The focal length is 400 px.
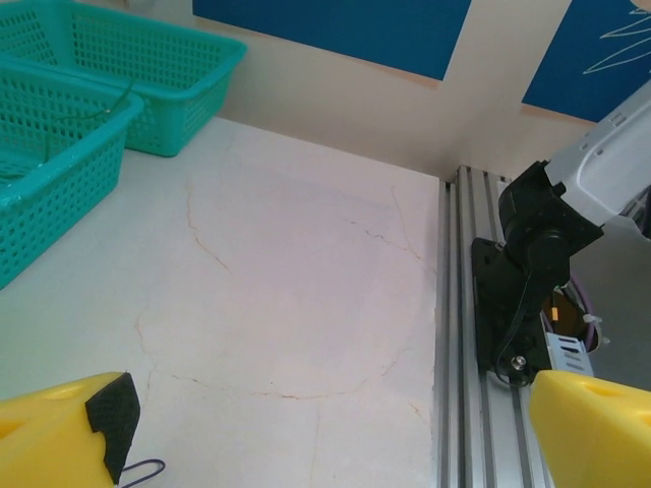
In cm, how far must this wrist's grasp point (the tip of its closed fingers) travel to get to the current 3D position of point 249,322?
28.5

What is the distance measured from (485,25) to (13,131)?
0.628 meters

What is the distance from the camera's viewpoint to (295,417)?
30.9 cm

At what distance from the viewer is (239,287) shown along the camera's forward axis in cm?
39.6

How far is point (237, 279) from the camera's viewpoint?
40.4cm

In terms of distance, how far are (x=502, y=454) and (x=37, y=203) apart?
432mm

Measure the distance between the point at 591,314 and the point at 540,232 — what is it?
0.574 feet

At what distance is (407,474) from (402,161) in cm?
52.9

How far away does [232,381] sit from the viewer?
321 millimetres

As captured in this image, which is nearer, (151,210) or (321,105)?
(151,210)

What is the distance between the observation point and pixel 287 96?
68.7cm

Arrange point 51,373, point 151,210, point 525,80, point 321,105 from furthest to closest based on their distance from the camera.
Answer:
point 321,105
point 525,80
point 151,210
point 51,373

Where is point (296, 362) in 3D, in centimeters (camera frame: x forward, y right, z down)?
(34.5, -2.5, 10.3)

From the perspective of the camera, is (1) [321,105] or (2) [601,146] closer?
(2) [601,146]

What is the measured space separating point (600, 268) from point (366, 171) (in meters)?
0.351

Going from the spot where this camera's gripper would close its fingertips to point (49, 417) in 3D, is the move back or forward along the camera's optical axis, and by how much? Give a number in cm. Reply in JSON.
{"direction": "back", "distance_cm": 2.3}

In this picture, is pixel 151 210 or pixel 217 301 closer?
pixel 217 301

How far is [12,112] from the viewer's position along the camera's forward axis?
1.505ft

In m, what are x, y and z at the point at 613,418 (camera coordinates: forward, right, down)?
(0.068, 0.050, 0.030)

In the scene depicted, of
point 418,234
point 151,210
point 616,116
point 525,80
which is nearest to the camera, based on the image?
point 616,116

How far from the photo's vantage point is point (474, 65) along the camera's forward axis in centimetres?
59.2

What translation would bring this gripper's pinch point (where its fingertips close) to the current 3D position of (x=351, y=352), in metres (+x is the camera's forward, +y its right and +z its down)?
(0.269, 0.021, 0.064)

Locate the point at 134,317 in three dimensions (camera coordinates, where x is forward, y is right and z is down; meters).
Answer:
(0.349, -0.168, 0.065)

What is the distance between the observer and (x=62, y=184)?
356 mm

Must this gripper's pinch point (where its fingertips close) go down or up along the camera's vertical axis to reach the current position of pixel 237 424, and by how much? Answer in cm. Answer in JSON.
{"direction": "down", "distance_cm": 10.0}

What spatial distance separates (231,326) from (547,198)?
0.969 feet

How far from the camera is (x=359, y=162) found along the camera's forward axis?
630 millimetres
